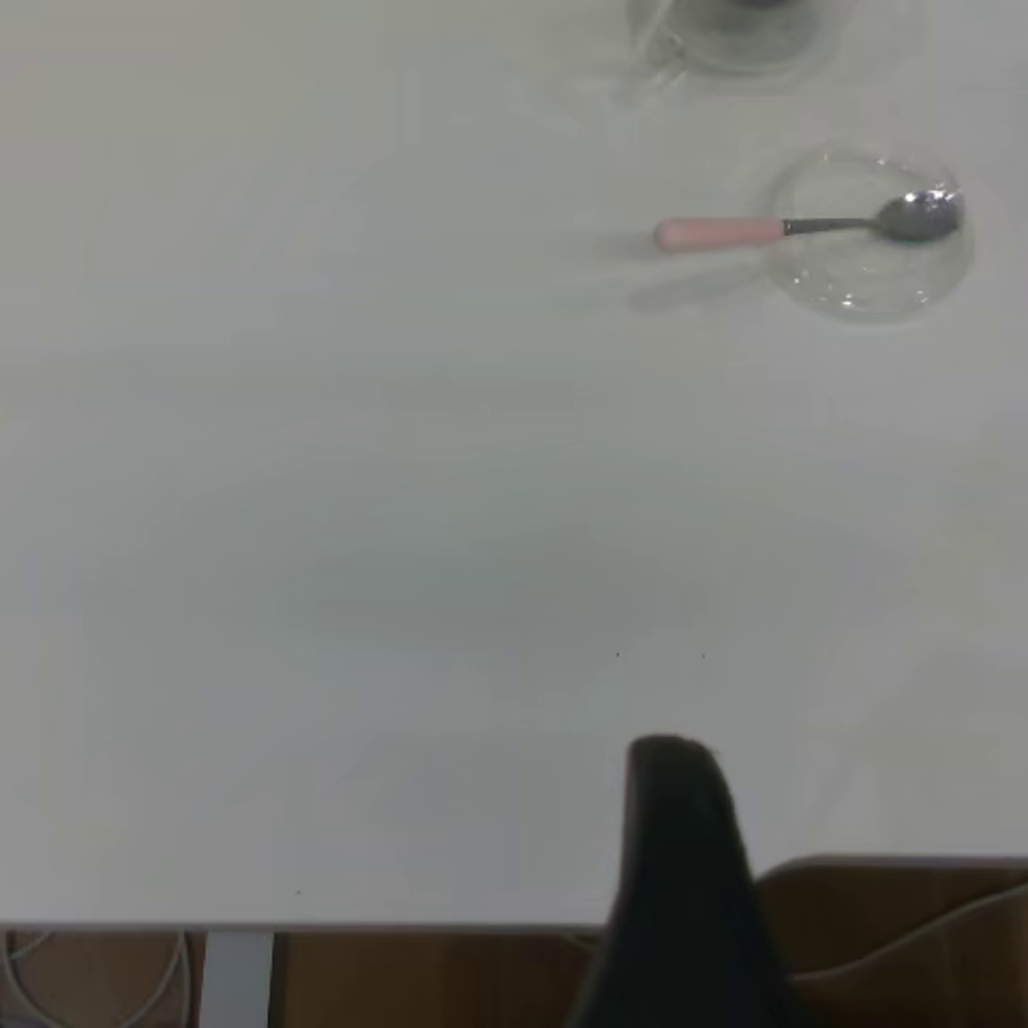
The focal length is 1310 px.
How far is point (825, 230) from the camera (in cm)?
57.4
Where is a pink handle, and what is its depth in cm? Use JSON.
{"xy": [682, 234], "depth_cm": 56.7}
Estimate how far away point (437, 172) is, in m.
0.59
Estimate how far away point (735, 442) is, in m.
0.53
